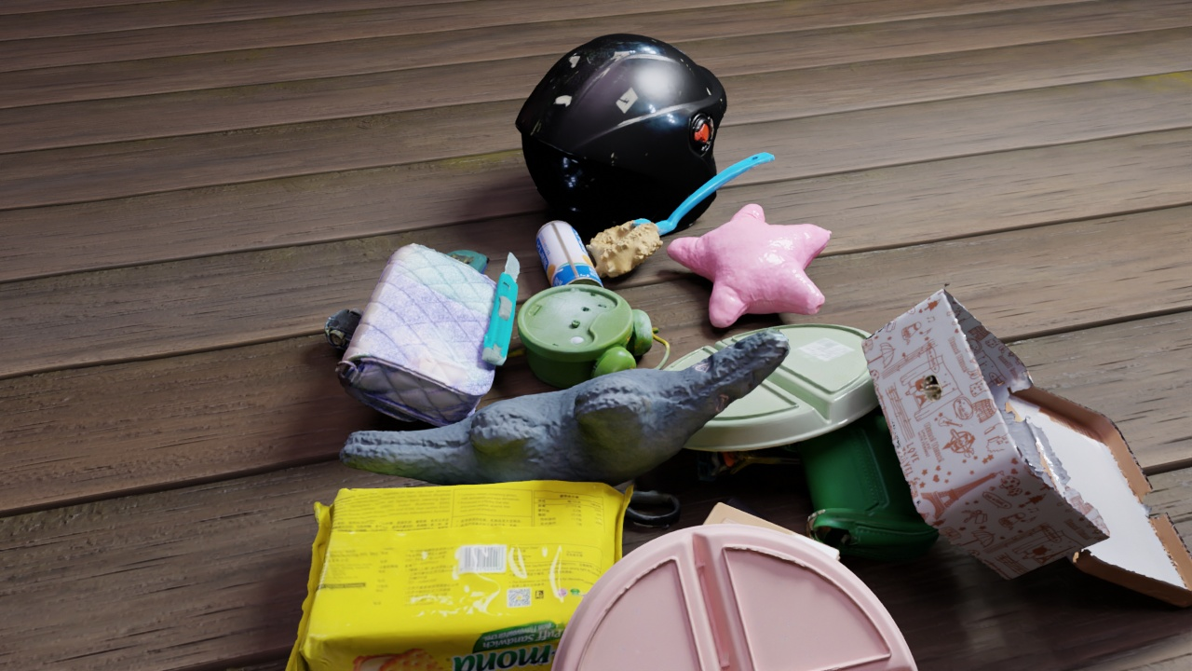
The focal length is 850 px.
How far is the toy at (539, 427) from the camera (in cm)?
68.4
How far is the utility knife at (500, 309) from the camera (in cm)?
86.3
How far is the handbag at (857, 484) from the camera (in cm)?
68.8
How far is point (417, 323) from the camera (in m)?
0.799
